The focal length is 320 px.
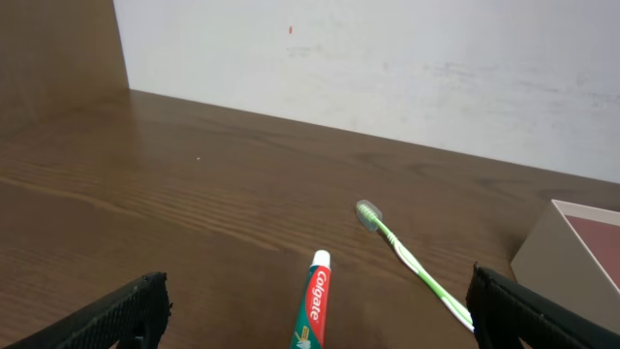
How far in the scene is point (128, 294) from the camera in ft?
0.261

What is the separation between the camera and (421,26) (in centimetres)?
50.4

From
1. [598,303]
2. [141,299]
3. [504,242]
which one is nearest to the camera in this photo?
[141,299]

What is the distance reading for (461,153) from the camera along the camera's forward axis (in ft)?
1.944

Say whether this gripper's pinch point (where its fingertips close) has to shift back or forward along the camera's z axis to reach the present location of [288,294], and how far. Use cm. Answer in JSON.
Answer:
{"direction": "forward", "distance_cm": 19.2}

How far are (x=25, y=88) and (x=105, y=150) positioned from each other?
0.175 m

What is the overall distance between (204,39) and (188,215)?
39.0 centimetres

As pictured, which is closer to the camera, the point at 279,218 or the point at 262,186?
the point at 279,218

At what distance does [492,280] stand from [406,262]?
0.259 m

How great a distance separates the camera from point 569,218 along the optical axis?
30.6 cm

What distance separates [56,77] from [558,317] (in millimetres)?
707

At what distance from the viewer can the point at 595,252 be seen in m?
0.324

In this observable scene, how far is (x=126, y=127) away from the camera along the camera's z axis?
0.538 meters

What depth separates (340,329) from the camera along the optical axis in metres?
0.262

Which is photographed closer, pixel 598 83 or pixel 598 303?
pixel 598 303

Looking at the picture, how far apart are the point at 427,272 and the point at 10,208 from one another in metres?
0.451

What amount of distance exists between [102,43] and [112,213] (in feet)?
1.414

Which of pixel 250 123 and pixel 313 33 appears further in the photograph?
pixel 250 123

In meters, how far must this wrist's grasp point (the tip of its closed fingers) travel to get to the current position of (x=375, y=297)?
0.223

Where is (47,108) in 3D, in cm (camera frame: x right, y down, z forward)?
(-45.1, -11.5, 53.0)

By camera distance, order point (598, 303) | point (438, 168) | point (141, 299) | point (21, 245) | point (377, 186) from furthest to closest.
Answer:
point (438, 168)
point (377, 186)
point (21, 245)
point (598, 303)
point (141, 299)

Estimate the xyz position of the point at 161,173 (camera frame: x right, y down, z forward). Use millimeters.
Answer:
(-208, -3, 432)

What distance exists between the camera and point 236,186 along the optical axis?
0.424 m

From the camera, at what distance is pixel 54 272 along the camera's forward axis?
27.9 centimetres

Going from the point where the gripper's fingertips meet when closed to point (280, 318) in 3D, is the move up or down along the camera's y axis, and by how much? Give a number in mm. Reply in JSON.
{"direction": "down", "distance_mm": 87}

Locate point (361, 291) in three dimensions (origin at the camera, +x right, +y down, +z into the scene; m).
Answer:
(0.047, 0.110, 0.298)

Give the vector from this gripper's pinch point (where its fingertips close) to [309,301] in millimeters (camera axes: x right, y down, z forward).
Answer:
(-2, 71, 165)
